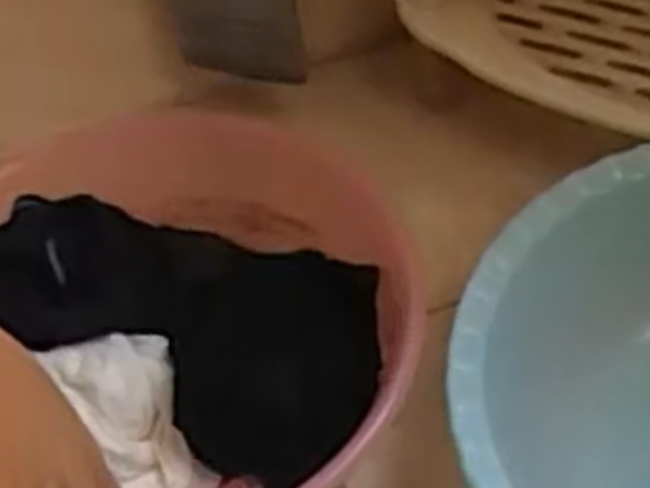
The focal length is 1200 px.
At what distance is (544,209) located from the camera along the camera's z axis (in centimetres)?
80.0

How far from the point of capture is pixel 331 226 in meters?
0.911

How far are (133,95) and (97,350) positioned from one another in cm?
30.1

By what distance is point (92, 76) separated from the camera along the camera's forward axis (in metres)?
1.000

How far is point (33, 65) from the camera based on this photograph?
986 mm

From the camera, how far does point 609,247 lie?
82.0 centimetres

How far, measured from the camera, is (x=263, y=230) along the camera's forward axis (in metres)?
0.925

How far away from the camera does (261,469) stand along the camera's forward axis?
767 mm

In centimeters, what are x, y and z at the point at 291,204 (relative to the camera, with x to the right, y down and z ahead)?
(-2.4, -2.9, 91.4)

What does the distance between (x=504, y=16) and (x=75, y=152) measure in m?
0.356

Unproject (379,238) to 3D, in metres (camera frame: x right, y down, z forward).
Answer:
(0.041, -0.004, 0.894)

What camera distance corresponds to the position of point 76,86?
1004 millimetres

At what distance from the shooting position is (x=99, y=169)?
0.940 meters

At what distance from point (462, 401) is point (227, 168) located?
0.288 meters

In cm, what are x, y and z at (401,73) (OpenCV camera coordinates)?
(6.5, -14.1, 100.6)
